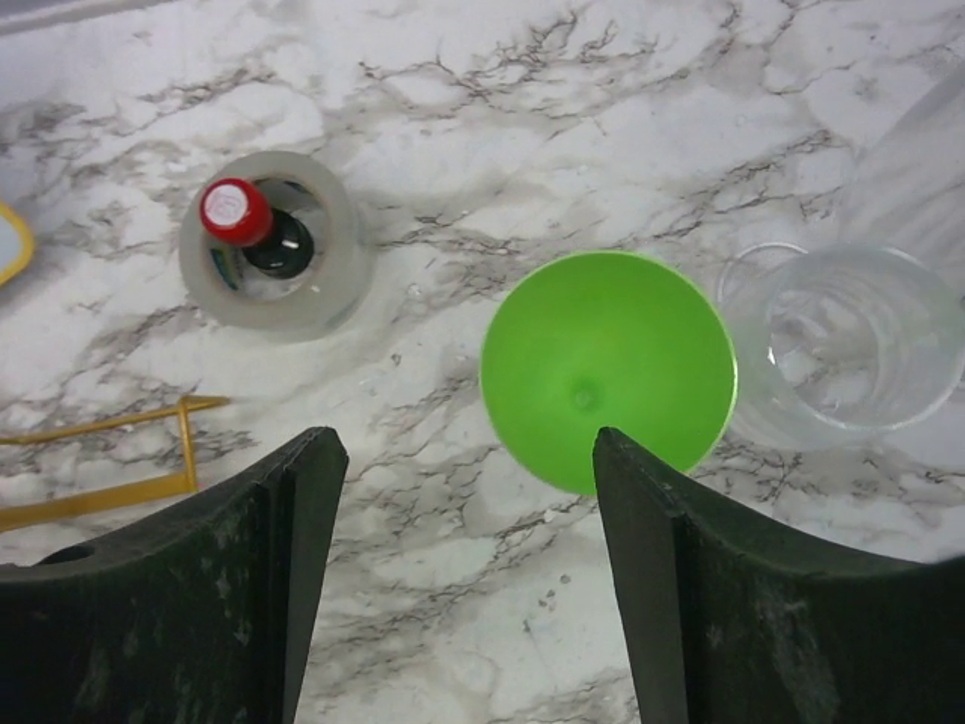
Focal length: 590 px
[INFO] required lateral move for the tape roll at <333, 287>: left
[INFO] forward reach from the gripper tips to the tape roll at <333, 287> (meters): 0.175
